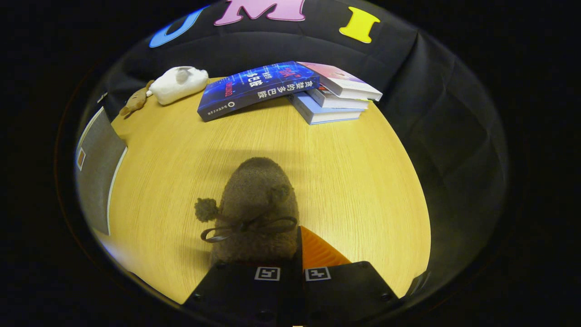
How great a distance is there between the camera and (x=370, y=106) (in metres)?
0.418

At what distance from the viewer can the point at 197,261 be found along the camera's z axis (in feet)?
0.416

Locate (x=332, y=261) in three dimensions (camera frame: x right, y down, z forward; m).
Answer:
(0.027, 0.074, 0.083)

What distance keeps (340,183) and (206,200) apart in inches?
7.96

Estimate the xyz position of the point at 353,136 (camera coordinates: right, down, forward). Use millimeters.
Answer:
(128, -81, 299)

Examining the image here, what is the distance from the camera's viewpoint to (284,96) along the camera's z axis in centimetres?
35.9

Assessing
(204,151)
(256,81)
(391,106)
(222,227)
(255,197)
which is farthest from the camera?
(391,106)

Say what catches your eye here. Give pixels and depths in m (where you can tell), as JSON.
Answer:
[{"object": "fuzzy brown shoe", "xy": [256, 206]}, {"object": "desk", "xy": [354, 181], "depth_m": 0.232}]

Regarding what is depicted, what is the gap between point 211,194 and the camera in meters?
0.187

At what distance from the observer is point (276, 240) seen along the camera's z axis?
0.105 m

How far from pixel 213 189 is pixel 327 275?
0.191 m

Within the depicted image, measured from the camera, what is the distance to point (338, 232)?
180 millimetres

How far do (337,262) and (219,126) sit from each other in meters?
0.309

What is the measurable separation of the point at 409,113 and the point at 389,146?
0.480 m

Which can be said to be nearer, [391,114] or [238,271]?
[238,271]

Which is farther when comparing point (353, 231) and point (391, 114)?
point (391, 114)

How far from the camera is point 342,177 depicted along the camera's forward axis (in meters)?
0.234

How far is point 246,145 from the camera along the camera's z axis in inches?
9.67
